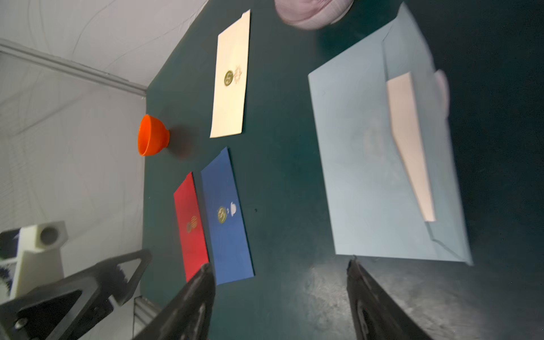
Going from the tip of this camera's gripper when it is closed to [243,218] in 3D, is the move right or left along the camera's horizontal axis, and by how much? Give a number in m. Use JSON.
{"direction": "left", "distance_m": 0.058}

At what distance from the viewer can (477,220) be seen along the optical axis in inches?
5.83

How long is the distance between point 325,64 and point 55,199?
0.815 metres

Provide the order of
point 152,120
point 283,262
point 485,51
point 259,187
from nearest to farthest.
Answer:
point 485,51, point 283,262, point 259,187, point 152,120

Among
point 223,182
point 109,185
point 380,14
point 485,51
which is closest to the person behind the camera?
point 485,51

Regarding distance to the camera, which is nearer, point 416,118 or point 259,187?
point 416,118

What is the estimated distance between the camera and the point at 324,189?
235 millimetres

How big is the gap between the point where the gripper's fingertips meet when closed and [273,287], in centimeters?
21.0

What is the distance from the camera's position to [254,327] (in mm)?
291

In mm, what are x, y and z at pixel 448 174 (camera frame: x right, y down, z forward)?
(145, 6, 160)

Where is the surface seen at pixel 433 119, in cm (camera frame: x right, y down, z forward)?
(13.9, -3.9, 17.0)

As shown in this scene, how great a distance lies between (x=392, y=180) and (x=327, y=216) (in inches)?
3.17

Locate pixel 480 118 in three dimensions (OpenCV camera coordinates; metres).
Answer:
(0.161, -0.035, 0.150)

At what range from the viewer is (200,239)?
40.8cm

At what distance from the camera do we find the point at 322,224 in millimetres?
233

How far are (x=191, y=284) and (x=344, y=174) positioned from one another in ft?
0.597

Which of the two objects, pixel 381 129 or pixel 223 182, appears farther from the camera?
pixel 223 182

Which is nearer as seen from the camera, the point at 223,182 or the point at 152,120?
the point at 223,182

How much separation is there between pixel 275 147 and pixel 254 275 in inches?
7.47

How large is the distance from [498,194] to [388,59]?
144 millimetres

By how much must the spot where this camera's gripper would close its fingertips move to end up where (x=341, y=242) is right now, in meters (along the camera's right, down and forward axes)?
(0.073, 0.029, 0.120)

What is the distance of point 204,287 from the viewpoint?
0.085 metres

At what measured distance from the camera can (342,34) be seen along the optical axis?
9.29 inches

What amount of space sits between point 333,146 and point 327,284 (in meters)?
0.151

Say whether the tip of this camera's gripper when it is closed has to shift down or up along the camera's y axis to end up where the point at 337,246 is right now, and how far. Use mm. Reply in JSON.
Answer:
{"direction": "down", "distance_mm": 35}

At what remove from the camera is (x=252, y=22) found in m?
0.355

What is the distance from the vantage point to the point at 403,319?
62 millimetres
